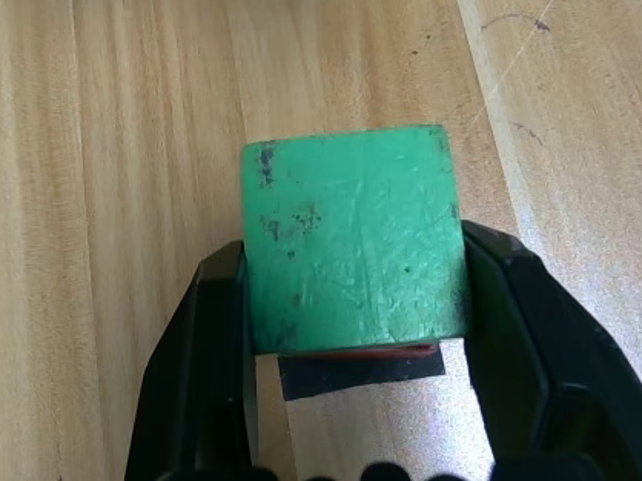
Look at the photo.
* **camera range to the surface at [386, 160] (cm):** 11.3
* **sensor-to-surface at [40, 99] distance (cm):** 21.1
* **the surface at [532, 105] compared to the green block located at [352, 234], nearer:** green block located at [352, 234]
